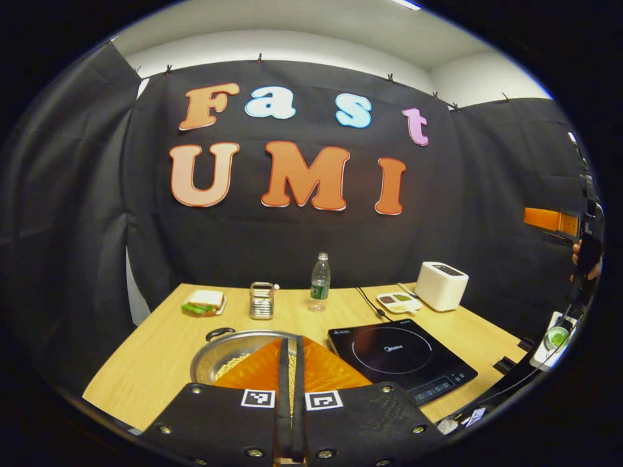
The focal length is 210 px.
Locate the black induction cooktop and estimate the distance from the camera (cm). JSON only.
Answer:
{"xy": [402, 357], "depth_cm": 35.7}

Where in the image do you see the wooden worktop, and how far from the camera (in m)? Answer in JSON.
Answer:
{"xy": [155, 350], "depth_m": 0.317}

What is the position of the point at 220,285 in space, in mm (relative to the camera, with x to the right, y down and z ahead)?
(-433, 286, 897)

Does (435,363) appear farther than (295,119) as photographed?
No

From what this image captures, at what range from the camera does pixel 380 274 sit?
3.186ft

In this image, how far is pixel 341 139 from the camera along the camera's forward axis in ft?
2.727

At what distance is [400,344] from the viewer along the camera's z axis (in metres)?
0.408

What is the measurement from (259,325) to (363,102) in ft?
3.777

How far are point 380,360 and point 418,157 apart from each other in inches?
40.09

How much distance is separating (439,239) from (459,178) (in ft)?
1.484

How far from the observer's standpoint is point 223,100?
2.223ft

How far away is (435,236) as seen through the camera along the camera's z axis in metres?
0.964

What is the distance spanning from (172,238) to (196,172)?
359mm

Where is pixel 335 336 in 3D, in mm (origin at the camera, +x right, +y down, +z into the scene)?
(66, 289, 456)

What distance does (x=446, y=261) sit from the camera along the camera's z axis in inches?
39.40

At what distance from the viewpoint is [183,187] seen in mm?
755

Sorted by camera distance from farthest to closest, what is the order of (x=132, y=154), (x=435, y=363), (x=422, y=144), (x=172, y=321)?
(x=422, y=144) > (x=132, y=154) > (x=172, y=321) > (x=435, y=363)

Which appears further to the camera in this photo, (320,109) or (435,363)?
(320,109)

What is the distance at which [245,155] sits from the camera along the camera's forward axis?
0.774 m
